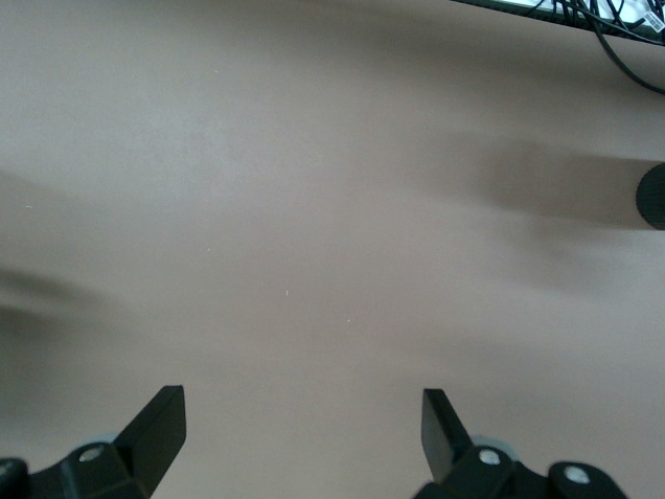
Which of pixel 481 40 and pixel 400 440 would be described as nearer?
pixel 481 40

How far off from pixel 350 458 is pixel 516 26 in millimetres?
661

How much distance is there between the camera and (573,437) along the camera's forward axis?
581 mm

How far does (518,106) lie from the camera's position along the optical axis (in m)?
0.559

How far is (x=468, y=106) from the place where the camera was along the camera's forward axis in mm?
562

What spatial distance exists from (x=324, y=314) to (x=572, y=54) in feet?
1.639

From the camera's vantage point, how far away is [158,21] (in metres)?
0.575

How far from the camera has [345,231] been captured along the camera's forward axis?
1.904 ft

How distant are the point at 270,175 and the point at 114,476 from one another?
510 millimetres

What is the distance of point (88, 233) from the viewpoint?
0.598m

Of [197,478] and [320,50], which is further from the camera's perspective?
[197,478]

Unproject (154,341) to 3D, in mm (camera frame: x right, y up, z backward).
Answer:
(-267, -138, -603)

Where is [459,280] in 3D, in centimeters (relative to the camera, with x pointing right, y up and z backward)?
(18.1, -4.5, -57.7)

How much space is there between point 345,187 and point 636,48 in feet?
1.439

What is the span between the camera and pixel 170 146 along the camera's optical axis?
1.918 ft

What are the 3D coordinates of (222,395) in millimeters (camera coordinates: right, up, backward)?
(-165, -219, -603)

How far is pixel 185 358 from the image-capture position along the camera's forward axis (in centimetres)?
60.2

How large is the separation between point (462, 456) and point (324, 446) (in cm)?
54.7

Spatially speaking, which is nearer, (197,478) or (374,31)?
(374,31)

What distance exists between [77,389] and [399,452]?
49.7cm

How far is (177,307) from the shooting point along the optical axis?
1.962ft
